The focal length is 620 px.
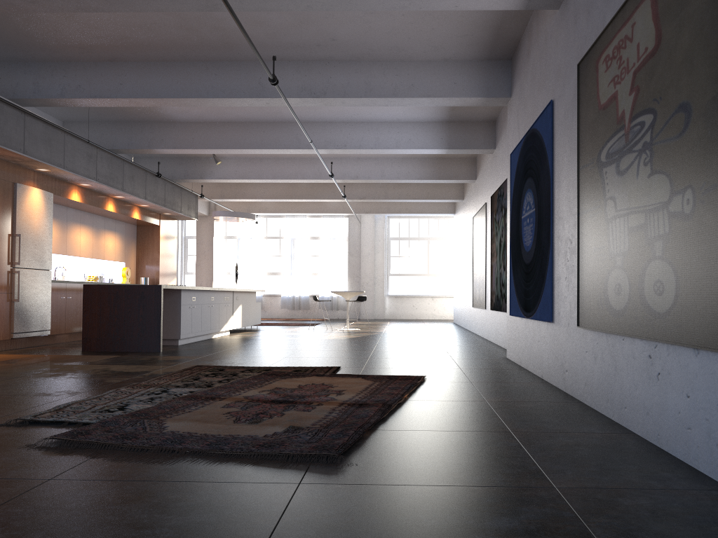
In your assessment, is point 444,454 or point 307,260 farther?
point 307,260

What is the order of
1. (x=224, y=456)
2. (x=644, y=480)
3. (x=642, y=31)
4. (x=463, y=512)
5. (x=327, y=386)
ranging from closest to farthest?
(x=463, y=512), (x=644, y=480), (x=224, y=456), (x=642, y=31), (x=327, y=386)

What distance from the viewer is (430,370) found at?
269 inches

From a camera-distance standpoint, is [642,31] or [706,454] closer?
[706,454]

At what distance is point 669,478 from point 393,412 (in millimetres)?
1965

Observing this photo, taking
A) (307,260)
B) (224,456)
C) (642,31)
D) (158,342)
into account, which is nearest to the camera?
(224,456)

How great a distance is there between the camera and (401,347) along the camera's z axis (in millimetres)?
9919

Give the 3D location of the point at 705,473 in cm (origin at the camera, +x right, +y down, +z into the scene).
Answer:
(149, 89, 288)

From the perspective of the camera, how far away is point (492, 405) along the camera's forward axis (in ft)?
15.4

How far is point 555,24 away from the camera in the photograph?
19.1ft

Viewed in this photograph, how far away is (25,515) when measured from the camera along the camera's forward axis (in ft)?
7.47

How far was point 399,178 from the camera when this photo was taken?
1407 cm

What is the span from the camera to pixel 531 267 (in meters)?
6.80

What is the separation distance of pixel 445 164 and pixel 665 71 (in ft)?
35.5

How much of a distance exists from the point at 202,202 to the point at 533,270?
1476 cm

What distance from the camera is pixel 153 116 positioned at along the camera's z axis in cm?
1096

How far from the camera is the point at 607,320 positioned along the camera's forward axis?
13.9ft

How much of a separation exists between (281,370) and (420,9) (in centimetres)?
386

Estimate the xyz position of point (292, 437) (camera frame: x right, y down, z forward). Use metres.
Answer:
(-0.51, 0.86, 3.45)

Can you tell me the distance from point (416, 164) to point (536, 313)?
26.9 ft

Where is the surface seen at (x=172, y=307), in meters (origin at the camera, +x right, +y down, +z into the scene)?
(-3.42, 0.41, 9.99)

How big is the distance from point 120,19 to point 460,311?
12.4 metres

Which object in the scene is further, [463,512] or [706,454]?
[706,454]
